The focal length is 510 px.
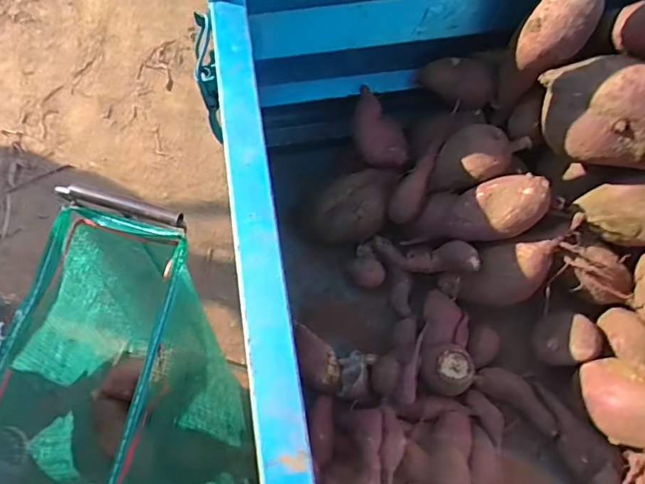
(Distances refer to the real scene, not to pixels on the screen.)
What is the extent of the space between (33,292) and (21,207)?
0.932 metres

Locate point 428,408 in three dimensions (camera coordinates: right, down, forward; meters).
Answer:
(0.130, 0.204, 0.635)

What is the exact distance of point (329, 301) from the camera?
0.720 m

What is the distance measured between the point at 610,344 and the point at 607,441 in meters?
0.119

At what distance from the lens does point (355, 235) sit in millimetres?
719

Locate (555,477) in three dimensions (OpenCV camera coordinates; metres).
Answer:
(0.268, 0.272, 0.605)

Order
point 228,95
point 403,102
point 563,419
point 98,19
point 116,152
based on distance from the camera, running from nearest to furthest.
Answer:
point 228,95
point 563,419
point 403,102
point 116,152
point 98,19

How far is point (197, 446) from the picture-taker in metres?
1.060

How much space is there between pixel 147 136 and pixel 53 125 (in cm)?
29.2

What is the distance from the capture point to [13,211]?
4.547 feet

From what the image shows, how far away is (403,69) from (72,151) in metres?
1.144

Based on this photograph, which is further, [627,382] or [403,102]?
[403,102]

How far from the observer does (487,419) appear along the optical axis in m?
0.635

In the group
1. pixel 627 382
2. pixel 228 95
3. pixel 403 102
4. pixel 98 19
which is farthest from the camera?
pixel 98 19

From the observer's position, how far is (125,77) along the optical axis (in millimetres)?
1621

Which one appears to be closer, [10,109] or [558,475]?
[558,475]

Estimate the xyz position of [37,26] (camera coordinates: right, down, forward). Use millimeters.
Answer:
(-976, -737, 1716)

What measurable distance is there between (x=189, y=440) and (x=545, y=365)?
0.743 m

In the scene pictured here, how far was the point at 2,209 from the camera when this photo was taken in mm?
1388

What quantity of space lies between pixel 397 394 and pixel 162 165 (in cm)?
110.3

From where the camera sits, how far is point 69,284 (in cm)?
69.9

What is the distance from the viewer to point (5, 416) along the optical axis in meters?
1.122

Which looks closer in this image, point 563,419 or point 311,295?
point 563,419
